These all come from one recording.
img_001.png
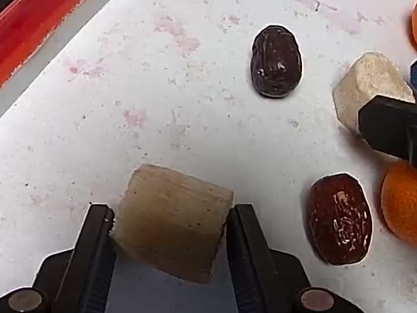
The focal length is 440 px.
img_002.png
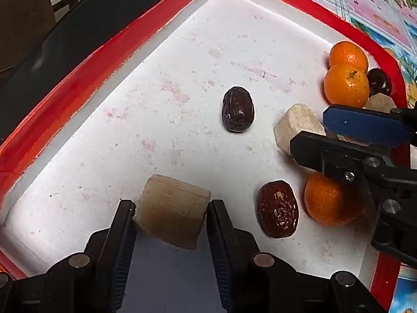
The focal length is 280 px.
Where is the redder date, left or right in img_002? right
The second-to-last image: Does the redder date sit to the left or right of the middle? right
